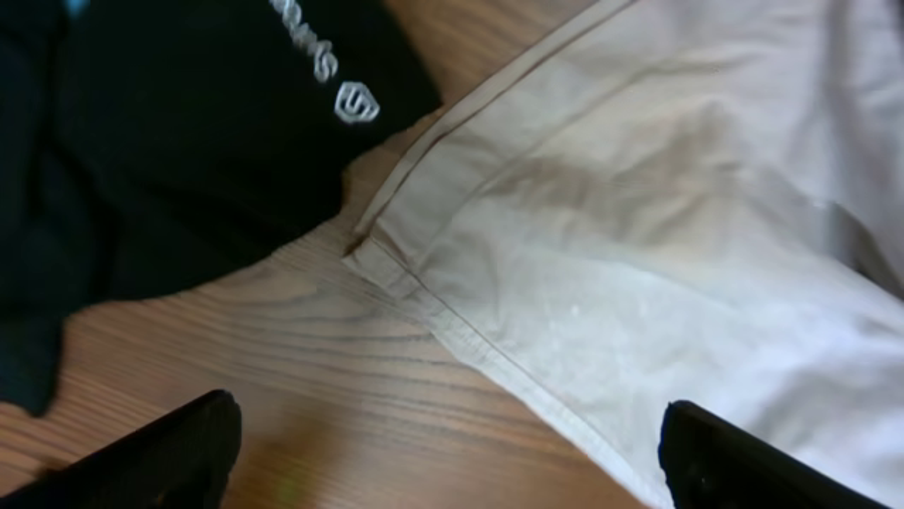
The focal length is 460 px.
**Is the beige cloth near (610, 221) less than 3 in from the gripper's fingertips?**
No

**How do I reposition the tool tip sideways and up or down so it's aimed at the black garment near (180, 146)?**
5 in left, then 1 in up

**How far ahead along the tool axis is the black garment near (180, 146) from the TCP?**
Approx. 5 in

